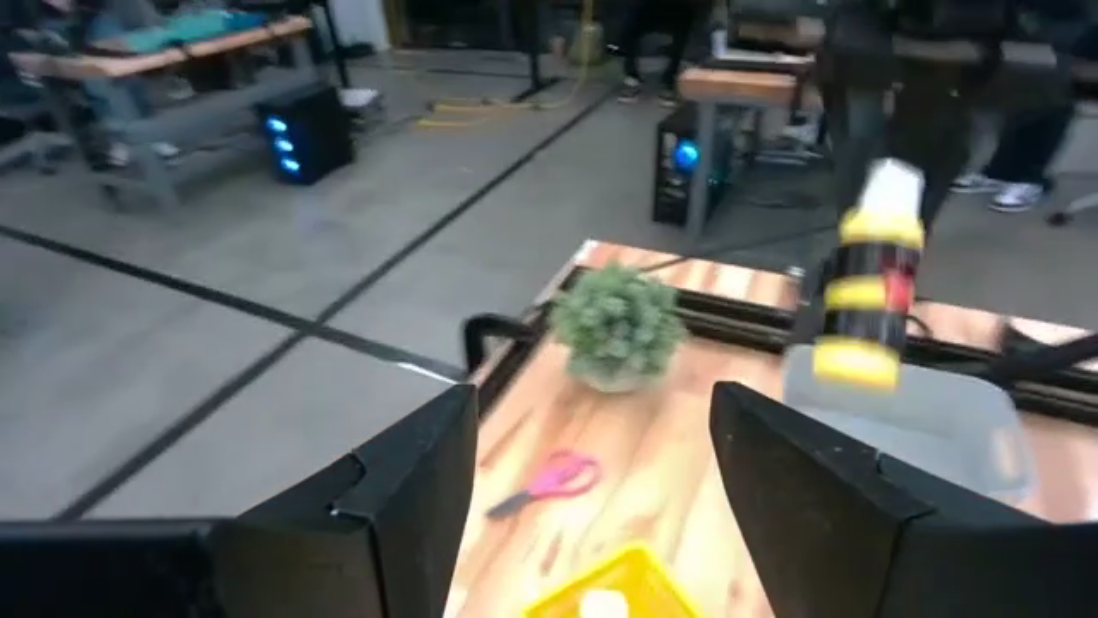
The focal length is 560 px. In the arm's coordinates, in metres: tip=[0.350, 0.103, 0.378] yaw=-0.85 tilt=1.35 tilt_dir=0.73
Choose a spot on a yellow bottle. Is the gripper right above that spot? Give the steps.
Yellow bottle: at (867, 273)
Where the gripper would land: below the picture
Offset right in the picture ≈ 0.122 m
Offset up in the picture ≈ 0.126 m
Picture right, in the arm's axes = (cos(yaw), sin(yaw)) = (cos(-0.85), sin(-0.85)) = (0.660, -0.751)
Picture up, in the arm's axes = (-sin(yaw), cos(yaw)) = (0.751, 0.660)
Move = offset right * picture right + offset up * picture up = 0.122 * (0.660, -0.751) + 0.126 * (0.751, 0.660) = (0.175, -0.008) m
Goal = tip + move = (0.350, 0.103) + (0.175, -0.008) = (0.525, 0.095) m
Distance to move = sqrt(0.175^2 + (-0.008)^2) = 0.175 m
Lined up (within 0.02 m)? 0.175 >= 0.02, so no
